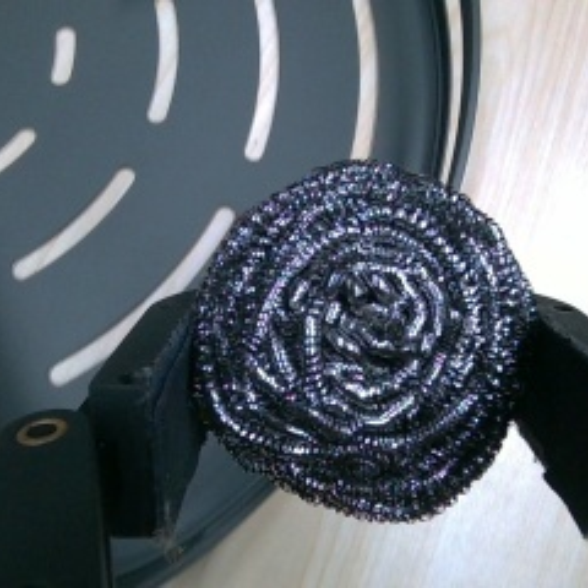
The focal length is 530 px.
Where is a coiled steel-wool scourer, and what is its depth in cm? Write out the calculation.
Location: (366, 300)
Edge pixels: (307, 497), (415, 174)
Span in the image = sqrt((415 - 307)^2 + (497 - 174)^2) = 341 px
Actual span ≈ 5.4 cm
Distance from the camera = focal length * actual span / span in the image = 530 * 5.4 / 341 = 8.4 cm
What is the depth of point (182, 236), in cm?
19.7
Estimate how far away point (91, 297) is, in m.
0.19
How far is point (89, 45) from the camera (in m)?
0.21
